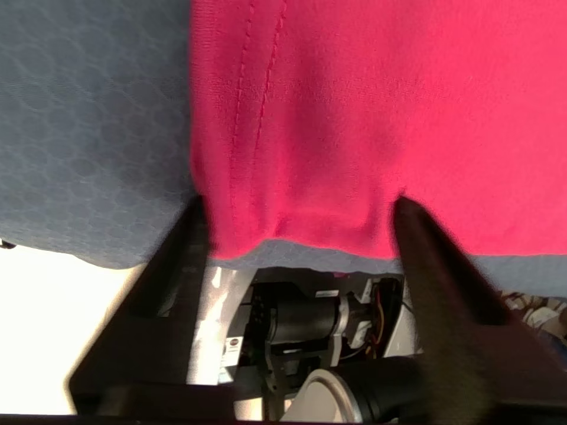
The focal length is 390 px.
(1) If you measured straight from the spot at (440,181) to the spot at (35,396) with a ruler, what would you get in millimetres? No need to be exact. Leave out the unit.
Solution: 930
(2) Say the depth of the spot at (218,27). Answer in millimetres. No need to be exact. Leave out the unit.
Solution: 87
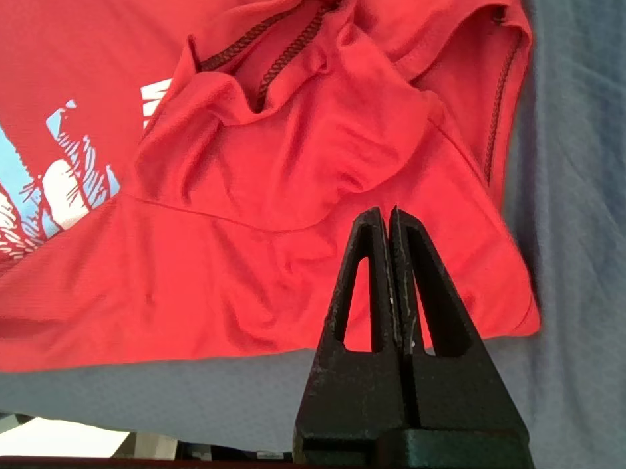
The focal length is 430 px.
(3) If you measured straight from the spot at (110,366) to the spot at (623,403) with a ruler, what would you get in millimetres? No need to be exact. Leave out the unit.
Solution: 325
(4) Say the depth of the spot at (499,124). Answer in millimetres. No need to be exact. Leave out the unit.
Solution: 223
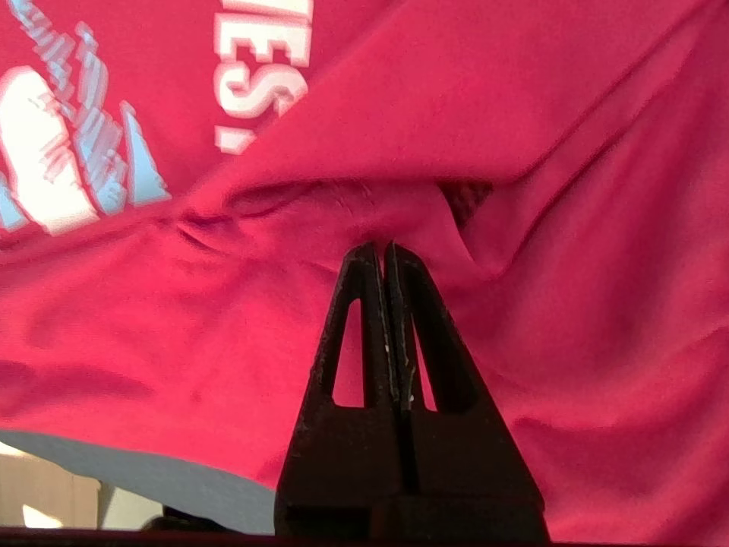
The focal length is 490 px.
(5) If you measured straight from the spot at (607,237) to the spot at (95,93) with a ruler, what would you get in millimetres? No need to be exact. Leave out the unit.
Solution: 147
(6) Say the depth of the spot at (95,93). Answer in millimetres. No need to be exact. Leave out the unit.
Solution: 143
